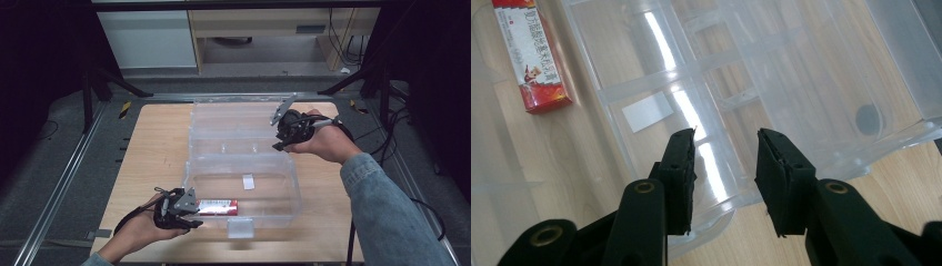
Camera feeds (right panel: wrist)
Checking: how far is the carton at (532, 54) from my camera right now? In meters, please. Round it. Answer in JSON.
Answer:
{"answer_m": 0.25}
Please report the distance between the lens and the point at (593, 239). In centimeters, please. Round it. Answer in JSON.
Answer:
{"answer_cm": 6}
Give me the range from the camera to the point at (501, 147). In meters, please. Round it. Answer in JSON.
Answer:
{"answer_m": 0.25}
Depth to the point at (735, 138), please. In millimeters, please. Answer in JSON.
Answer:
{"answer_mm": 299}
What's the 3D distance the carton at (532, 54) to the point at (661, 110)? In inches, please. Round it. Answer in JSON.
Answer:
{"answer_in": 6}
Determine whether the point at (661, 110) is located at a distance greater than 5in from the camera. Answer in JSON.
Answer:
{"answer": true}
